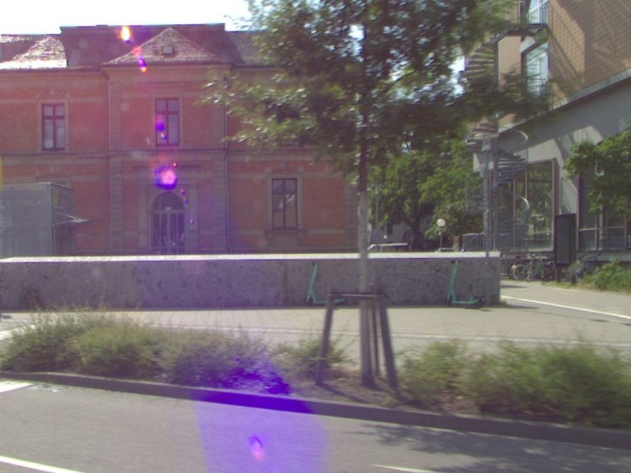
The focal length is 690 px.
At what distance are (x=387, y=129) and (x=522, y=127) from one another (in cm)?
127

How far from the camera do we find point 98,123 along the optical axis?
116 ft

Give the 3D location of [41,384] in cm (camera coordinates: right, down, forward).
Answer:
(-365, 190, 867)

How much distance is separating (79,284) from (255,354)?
442 inches

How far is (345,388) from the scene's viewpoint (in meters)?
8.18

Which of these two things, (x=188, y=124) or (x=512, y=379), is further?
(x=188, y=124)

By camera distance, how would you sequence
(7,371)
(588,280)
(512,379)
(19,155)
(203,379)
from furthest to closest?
(19,155) → (588,280) → (7,371) → (203,379) → (512,379)

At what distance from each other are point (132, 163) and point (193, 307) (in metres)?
18.6

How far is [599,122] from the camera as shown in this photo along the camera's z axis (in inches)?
1204

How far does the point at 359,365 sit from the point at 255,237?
2732 cm

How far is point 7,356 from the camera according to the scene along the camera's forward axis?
9.49 metres

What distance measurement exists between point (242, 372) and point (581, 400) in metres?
4.04

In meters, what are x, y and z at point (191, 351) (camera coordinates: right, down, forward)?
(-1.56, 1.38, 8.41)

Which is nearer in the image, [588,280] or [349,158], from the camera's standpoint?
[349,158]

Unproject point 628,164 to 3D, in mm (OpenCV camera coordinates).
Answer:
(10326, -2293, 25269)

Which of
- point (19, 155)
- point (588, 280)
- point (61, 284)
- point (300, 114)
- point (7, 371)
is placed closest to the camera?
point (300, 114)

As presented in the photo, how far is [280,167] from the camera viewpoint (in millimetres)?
36740

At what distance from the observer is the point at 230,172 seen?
36.4 metres

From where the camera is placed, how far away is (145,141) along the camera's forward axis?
3511cm

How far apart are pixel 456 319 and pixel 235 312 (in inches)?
204

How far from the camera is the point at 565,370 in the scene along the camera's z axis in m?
6.99

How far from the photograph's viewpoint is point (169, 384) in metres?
8.17

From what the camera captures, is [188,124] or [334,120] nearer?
[334,120]
